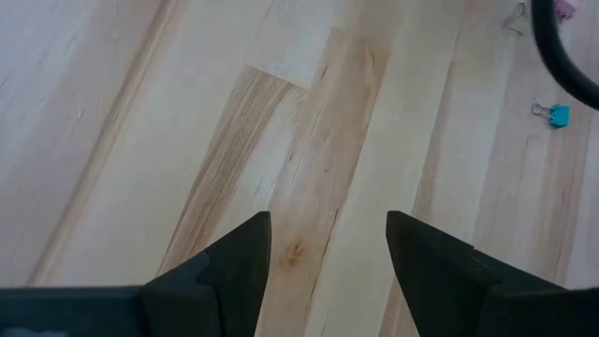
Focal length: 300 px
Query: How far must the arm move sideways so the gripper is aligned with the small blue binder clip at (556,113)?
Result: 176mm right
Query: How much more forward travel do the fingers need to be level with the small blue binder clip at (556,113)?
Result: 126mm
